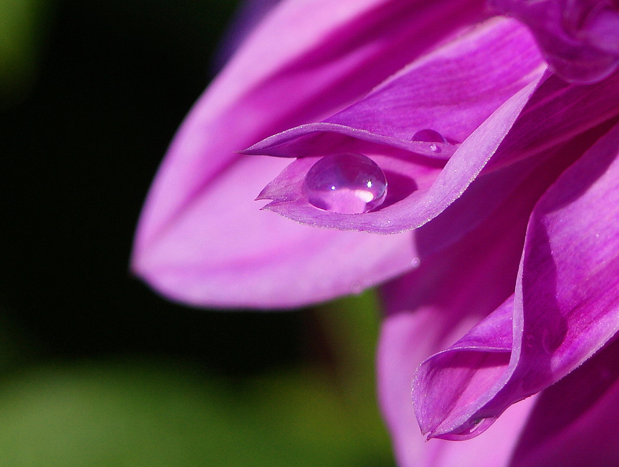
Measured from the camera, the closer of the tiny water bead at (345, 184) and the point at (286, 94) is the tiny water bead at (345, 184).
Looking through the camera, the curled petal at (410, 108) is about 7 cm away.
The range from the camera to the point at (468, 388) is 7 cm.
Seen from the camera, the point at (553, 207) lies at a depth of 7 cm.
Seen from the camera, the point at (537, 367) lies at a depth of 7 cm.
